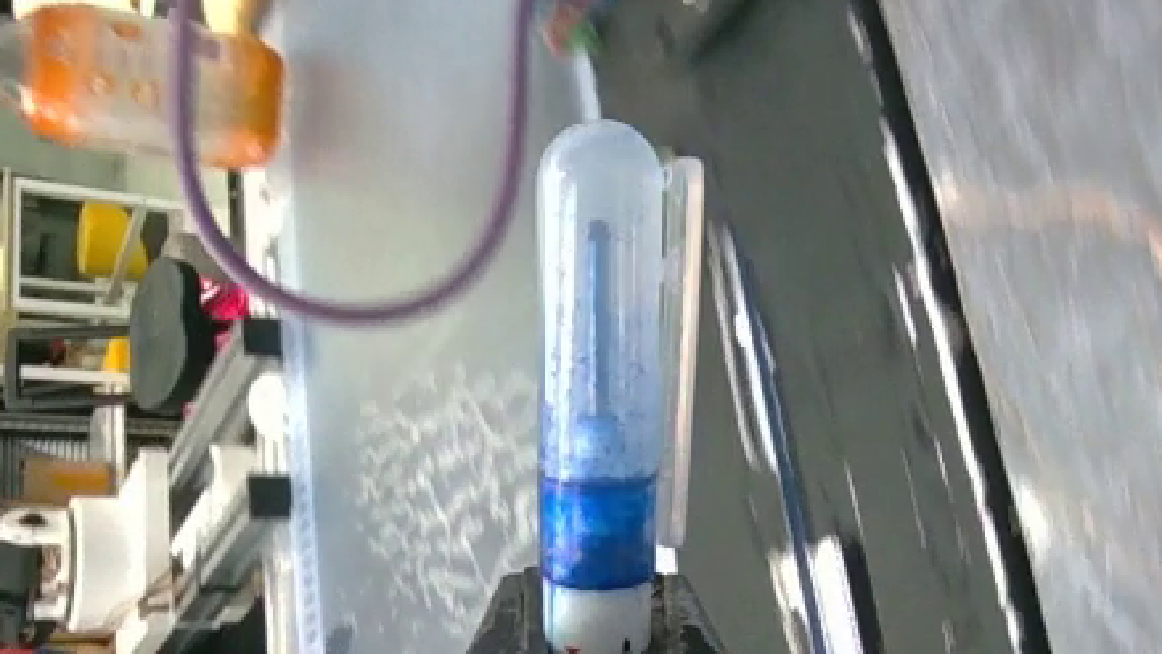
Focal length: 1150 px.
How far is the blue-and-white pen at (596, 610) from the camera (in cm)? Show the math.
Physical size: about 1.0 cm
Edge pixels: (546, 610), (649, 610)
Size in pixels = 649 - 546 = 103 px
Depth = focal length * physical size / size in pixels = 1150 * 1.0 / 103 = 11.2 cm
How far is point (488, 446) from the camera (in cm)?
46.1
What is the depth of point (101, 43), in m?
0.660
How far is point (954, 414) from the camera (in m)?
0.259
